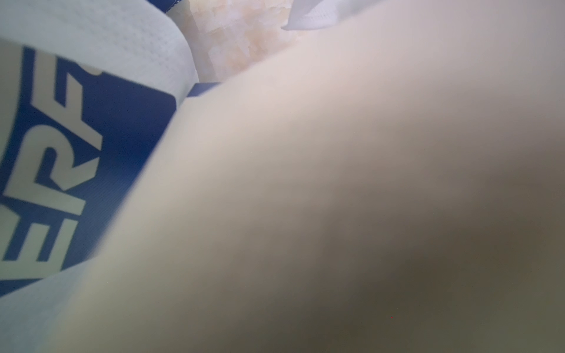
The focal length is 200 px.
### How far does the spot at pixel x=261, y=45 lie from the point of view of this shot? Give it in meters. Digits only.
0.26

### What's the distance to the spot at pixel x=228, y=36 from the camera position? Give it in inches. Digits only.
10

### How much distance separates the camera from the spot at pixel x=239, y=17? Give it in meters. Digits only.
0.26

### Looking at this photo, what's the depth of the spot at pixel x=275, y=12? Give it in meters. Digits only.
0.27

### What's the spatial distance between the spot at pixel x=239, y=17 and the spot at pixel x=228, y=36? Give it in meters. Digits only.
0.03

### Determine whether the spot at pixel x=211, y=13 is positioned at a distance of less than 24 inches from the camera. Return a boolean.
True

